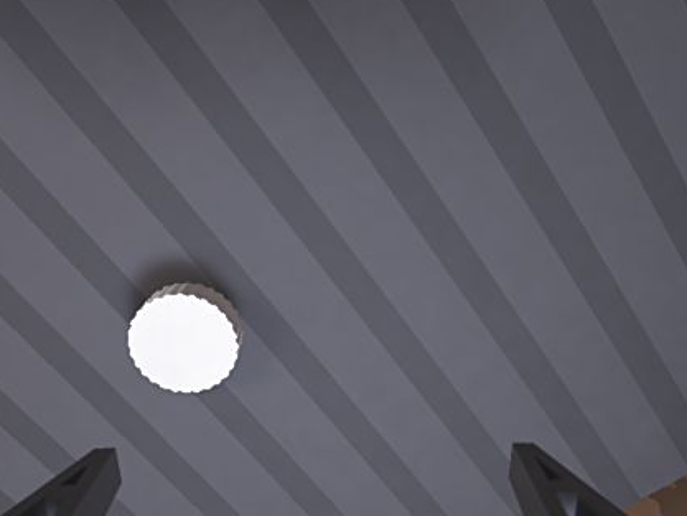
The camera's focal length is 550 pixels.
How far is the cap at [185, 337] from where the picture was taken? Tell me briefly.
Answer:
Roughly 22.2 centimeters from the viewpoint.
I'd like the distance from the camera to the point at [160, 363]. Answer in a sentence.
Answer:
Its depth is about 22.6 centimeters.
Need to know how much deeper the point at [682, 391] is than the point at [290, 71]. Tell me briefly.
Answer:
About 4.6 centimeters.
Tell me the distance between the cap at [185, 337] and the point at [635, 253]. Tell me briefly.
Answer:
Approximately 19.0 centimeters.
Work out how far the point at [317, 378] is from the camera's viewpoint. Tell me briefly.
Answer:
24.5 centimeters, roughly.
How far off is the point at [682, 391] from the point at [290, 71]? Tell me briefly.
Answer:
Roughly 22.4 centimeters.
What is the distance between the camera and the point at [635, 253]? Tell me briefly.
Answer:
23.2 centimeters from the camera.
